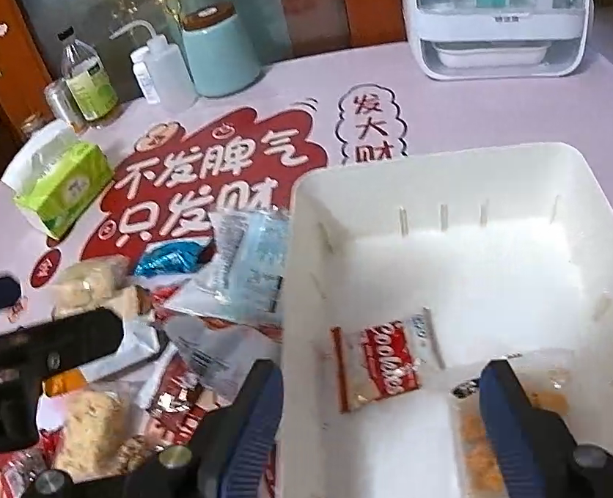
From this vantage point, how far off is point 236,362?
Roughly 29.3 cm.
what depth is point 144,123 at
Roughly 71.0 cm.
What is the distance between the camera and point 553,270?
Roughly 35.0 cm.
Which object, point 311,141 or point 331,359, has more distance to the camera?
Point 311,141.
Compute the norm of the vector from point 331,359 to point 553,270.
Roughly 20.7 cm.
Could you estimate how far point 365,298 is from the camera?
Roughly 38.0 cm.
Now find how far point 365,298 is from point 311,141.
Roughly 25.2 cm.
camera to point 183,408 distance pls
Roughly 35.1 cm.
